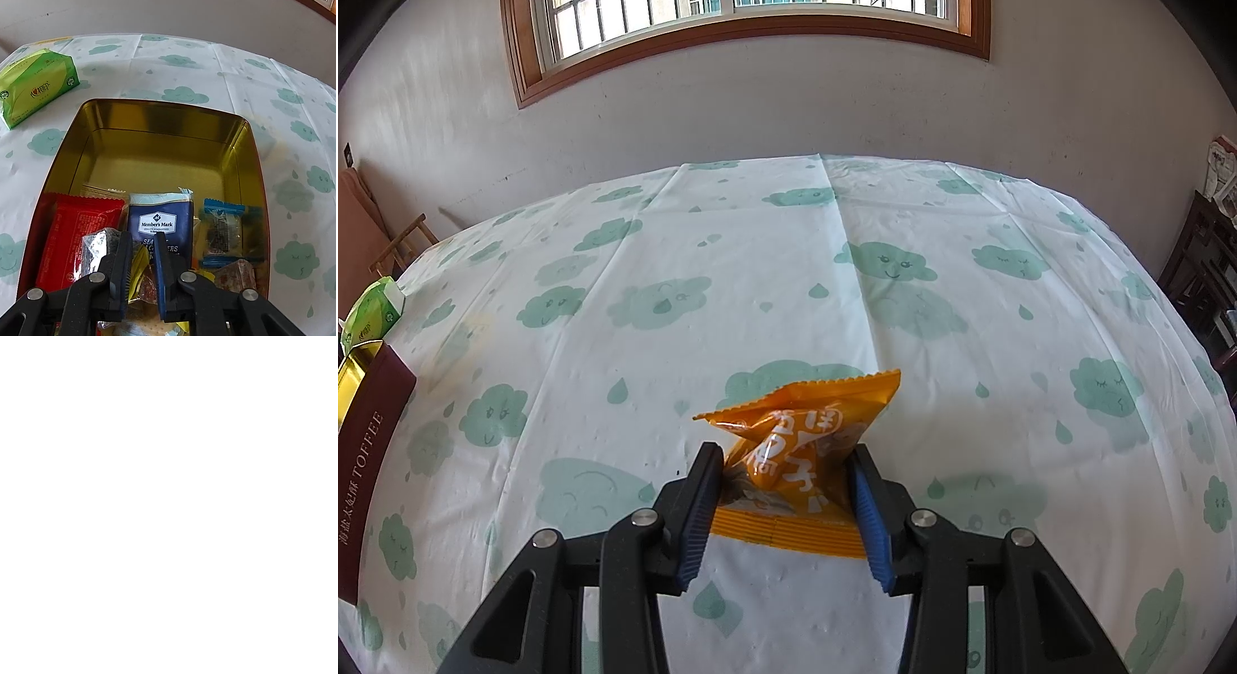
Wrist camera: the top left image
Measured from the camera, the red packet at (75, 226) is 0.137 m away.
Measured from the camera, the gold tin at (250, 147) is 0.187 m away.
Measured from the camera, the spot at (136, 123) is 0.220 m away.
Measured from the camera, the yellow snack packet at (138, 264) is 0.108 m away.
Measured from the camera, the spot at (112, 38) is 0.403 m away.
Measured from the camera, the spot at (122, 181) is 0.200 m away.
